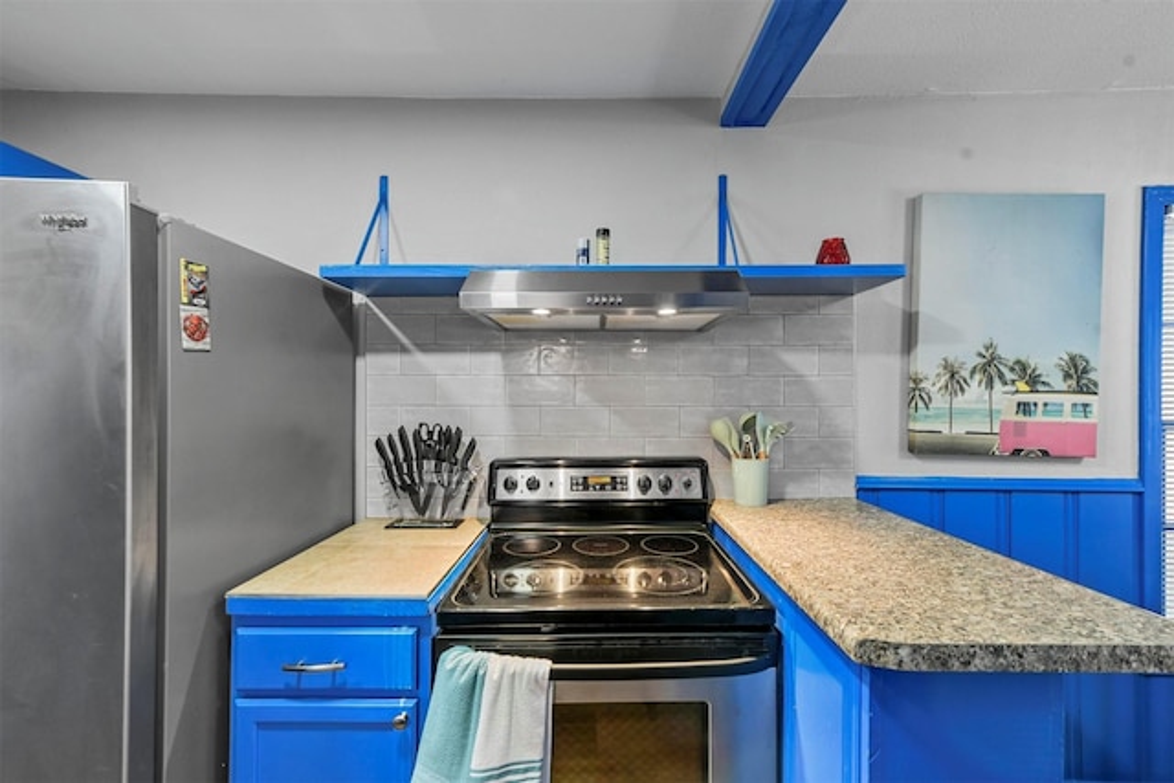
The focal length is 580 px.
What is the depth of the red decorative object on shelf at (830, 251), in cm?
180.4
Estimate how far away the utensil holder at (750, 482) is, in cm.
193.8
